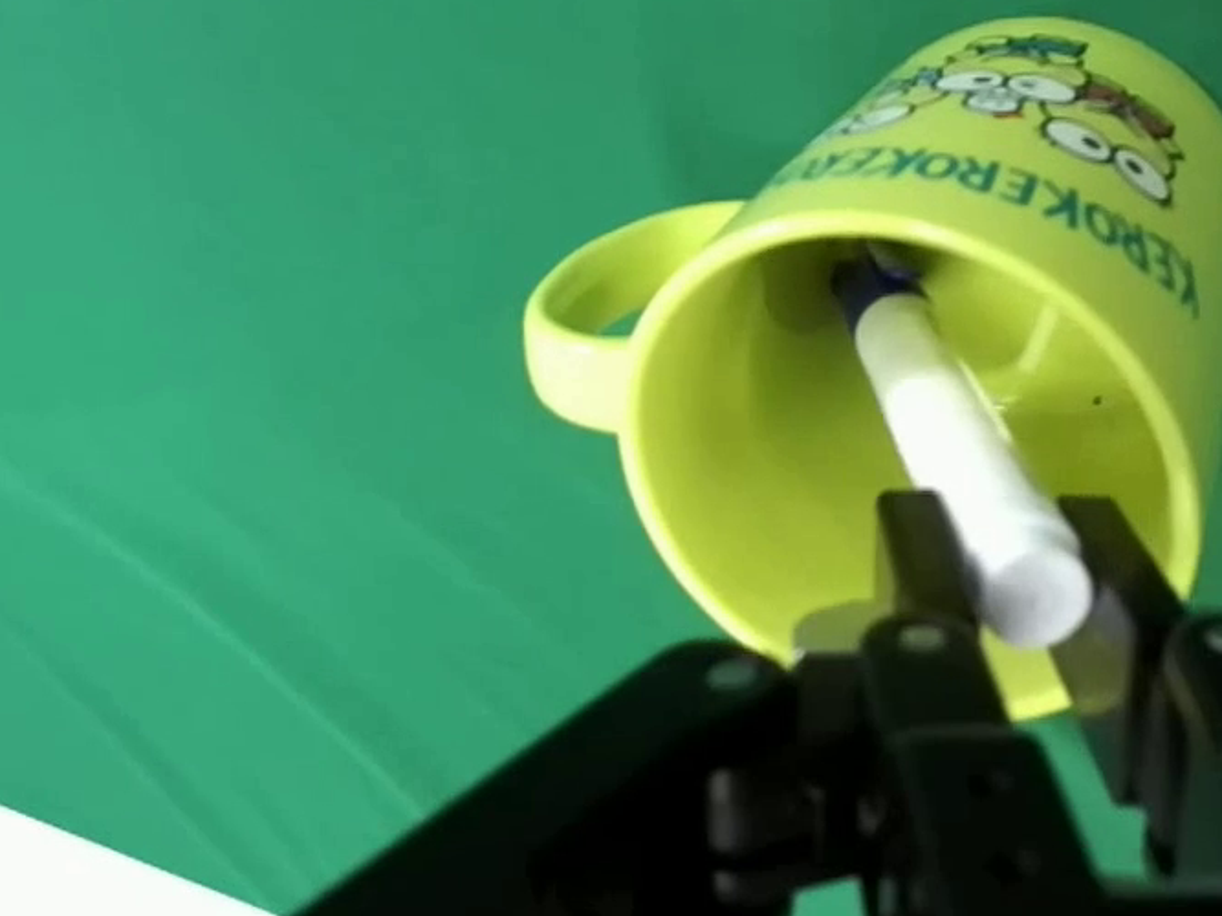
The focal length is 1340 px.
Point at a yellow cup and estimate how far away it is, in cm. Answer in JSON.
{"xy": [1054, 176], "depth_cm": 18.6}
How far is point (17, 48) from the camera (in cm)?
34.9
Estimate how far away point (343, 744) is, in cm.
45.6
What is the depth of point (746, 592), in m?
0.221
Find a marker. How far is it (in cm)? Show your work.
Location: (955, 438)
Edges: (913, 479), (1004, 432)
Size in pixels = √((1004 − 913)² + (479 − 432)²) = 102 px
Actual size ≈ 1.4 cm
Distance = focal length × actual size ÷ size in pixels = 1340 × 1.4 ÷ 102 = 18.4 cm
